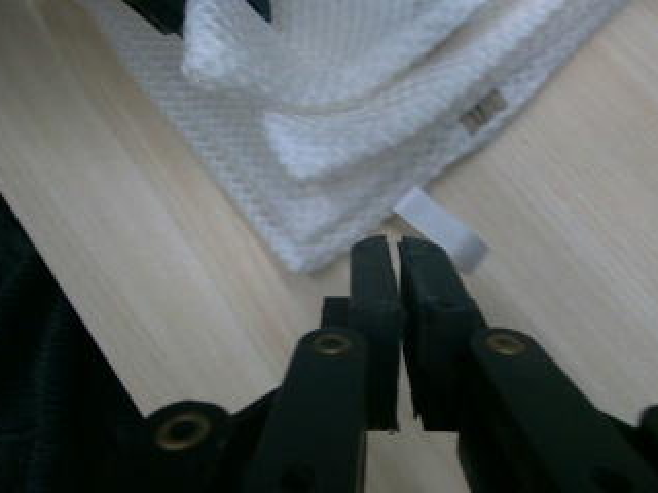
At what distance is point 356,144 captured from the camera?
135mm

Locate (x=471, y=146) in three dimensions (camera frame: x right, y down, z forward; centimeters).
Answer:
(4.5, -3.2, 13.9)

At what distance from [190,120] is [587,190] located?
0.133 m

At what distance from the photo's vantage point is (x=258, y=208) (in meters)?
0.149

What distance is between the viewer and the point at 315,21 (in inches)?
5.98

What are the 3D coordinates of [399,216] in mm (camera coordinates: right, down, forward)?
(22, -9, 140)

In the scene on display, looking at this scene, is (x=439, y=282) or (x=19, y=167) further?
(x=19, y=167)

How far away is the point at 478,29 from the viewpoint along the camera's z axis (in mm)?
145

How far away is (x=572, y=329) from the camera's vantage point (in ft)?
0.424

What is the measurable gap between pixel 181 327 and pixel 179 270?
19 mm

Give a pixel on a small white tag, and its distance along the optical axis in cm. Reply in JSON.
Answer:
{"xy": [443, 233], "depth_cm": 13.7}

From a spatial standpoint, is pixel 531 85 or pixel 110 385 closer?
pixel 531 85

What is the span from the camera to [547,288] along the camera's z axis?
0.432 feet

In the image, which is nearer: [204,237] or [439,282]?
[439,282]

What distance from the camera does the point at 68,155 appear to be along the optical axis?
0.163 m

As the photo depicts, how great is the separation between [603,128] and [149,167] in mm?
150

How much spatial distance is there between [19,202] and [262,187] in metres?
0.088

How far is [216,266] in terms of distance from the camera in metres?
0.149
